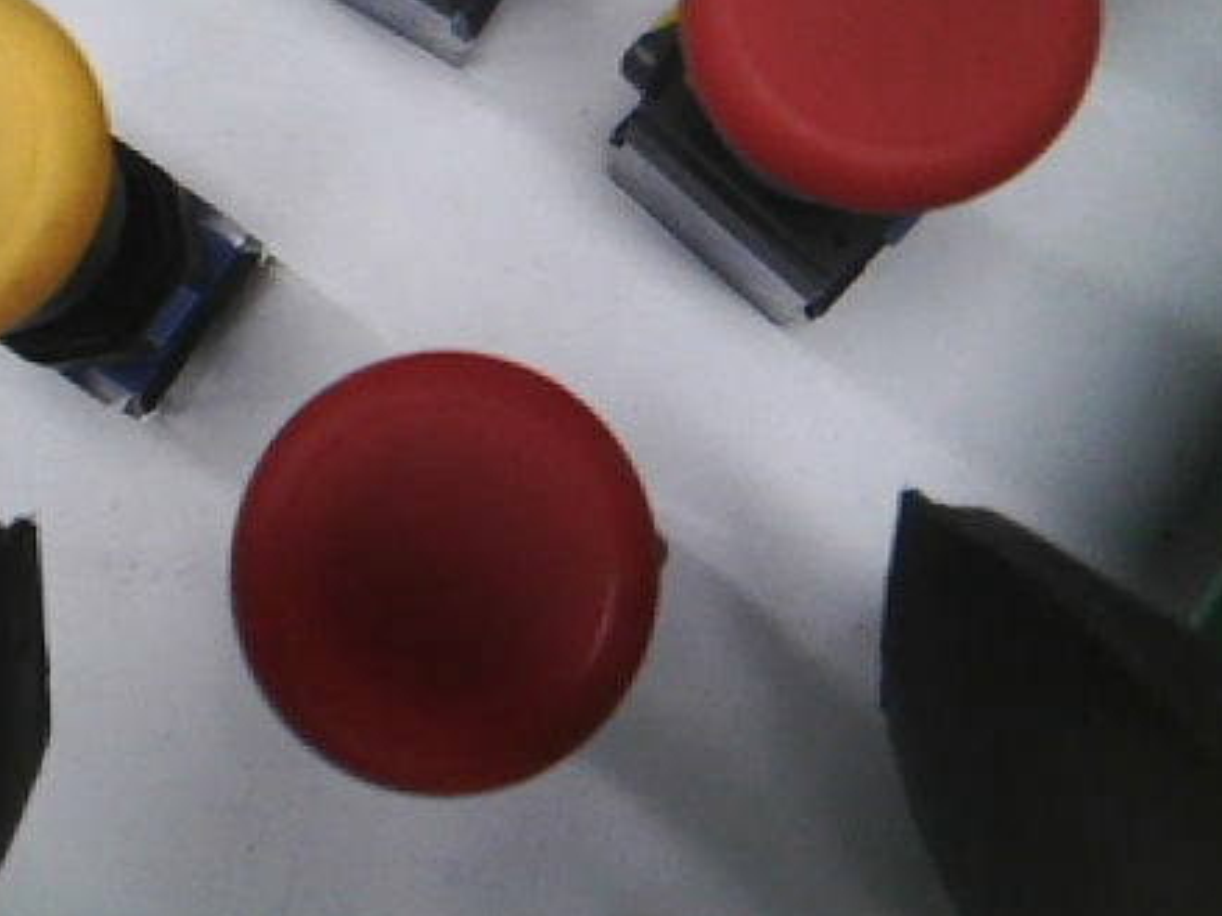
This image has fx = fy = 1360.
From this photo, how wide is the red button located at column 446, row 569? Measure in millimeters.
I'd put it at 38 millimeters.
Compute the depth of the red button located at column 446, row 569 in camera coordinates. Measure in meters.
Depth: 0.119 meters.
